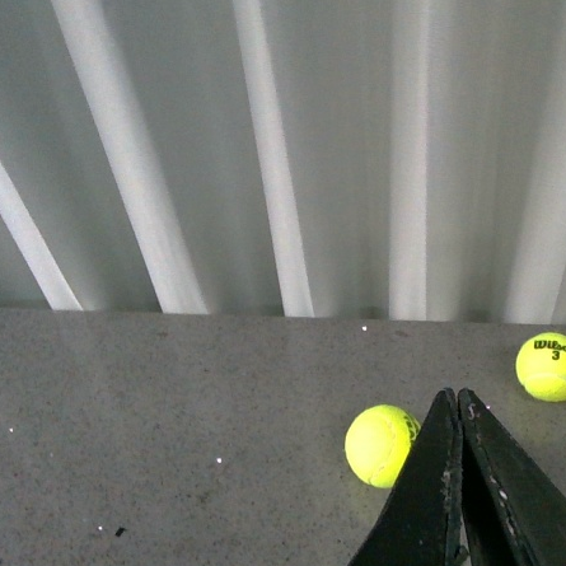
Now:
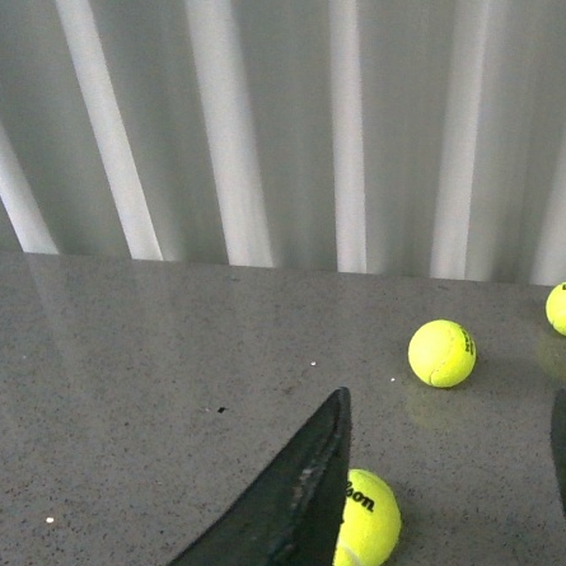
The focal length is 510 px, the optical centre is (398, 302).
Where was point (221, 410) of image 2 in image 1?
[120, 532]
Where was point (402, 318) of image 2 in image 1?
[350, 381]
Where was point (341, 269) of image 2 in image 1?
[287, 312]
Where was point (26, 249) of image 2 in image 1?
out of view
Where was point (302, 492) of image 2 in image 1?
on the gripper
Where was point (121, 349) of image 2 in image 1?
[12, 443]
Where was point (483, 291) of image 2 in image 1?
[448, 337]
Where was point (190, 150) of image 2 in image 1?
[96, 187]
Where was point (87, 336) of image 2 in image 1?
out of view
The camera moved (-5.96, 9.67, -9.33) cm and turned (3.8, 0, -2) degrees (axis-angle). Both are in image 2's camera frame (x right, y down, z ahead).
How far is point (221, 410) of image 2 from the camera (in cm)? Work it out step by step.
Same point in image 1: (120, 532)
Lens distortion: small
With the camera's turn undone = (120, 532) rotated by (-3.8, 0, 2) degrees = (102, 564)
Parallax in y = 564 - 410 = 154 px
Pixels from centre = 564 - 302 = 262 px
Depth = (focal length * move down - pixels from centre * move ahead) / parallax = (510 * 9.67 - 262 * (-9.33)) / 154 = (4931.7 - (-2444.46)) / 154 = 7376.16 / 154 = 47.9 cm
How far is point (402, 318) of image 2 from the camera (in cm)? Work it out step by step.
Same point in image 1: (350, 381)
Lens distortion: small
With the camera's turn undone = (350, 381) rotated by (-3.8, 0, 2) degrees = (346, 414)
Parallax in y = 414 - 318 = 96 px
Pixels from centre = 414 - 302 = 112 px
Depth = (focal length * move down - pixels from centre * move ahead) / parallax = (510 * 9.67 - 112 * (-9.33)) / 96 = (4931.7 - (-1044.96)) / 96 = 5976.66 / 96 = 62.3 cm
